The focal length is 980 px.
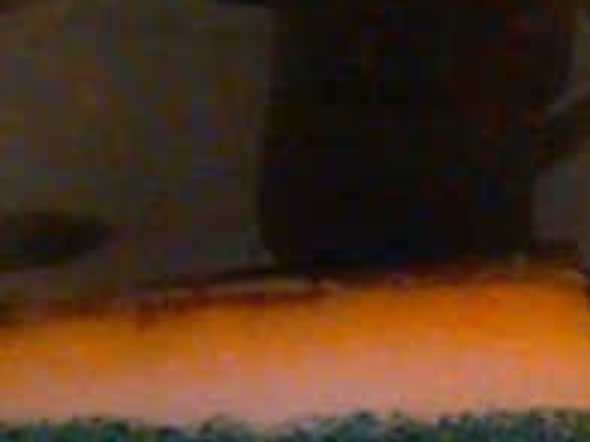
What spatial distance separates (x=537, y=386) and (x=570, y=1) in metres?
0.034

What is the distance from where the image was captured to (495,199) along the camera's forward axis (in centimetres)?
9.1

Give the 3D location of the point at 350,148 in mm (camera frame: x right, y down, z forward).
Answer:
(5, -7, 91)

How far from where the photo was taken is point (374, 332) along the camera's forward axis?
0.084 m

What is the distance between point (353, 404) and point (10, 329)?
3.5 centimetres

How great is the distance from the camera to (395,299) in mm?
88

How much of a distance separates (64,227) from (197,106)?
0.058 feet

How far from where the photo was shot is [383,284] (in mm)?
92

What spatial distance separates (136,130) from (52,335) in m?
0.020

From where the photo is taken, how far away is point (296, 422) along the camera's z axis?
76 millimetres

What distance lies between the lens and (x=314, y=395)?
0.257ft

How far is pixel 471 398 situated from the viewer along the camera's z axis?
7.7 centimetres

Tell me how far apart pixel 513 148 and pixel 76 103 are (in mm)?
41

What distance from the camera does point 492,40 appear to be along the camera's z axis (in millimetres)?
88

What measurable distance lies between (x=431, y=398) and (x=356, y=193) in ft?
0.076

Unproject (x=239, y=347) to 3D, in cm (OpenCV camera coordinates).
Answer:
(-0.5, 1.1, 8.4)

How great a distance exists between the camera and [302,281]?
0.306 feet

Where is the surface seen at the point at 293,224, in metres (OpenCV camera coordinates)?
(0.000, 0.000, 0.093)
